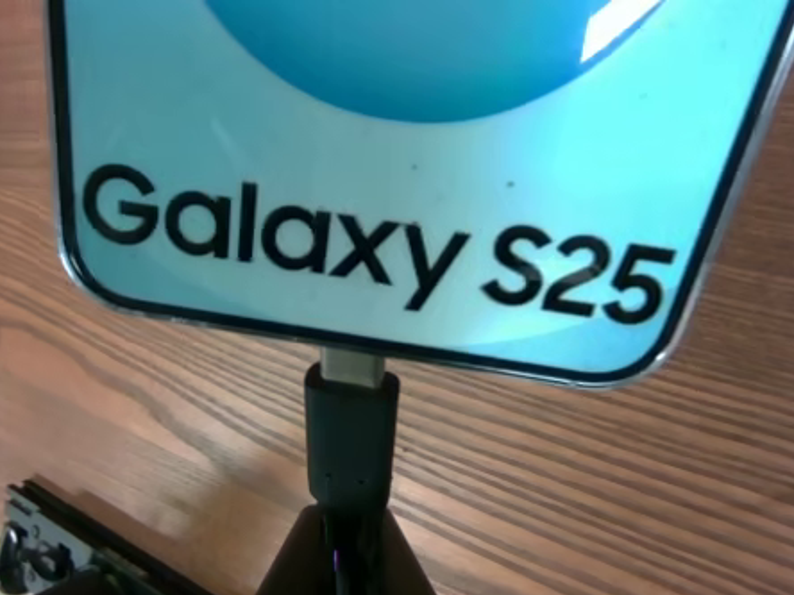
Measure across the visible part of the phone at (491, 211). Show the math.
Physical span ~ 7.0 cm
Edge pixels: (58, 211), (732, 211)
Span in pixels = 732 - 58 = 674 px
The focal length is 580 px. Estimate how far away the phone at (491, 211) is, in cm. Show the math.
Distance = focal length * physical span / span in pixels = 580 * 7.0 / 674 = 6.0 cm
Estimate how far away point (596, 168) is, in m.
0.056
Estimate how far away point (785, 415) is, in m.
0.228
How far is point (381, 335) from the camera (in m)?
0.066
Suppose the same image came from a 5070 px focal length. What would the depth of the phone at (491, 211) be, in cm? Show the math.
Distance = focal length * physical span / span in pixels = 5070 * 7.0 / 674 = 52.7 cm
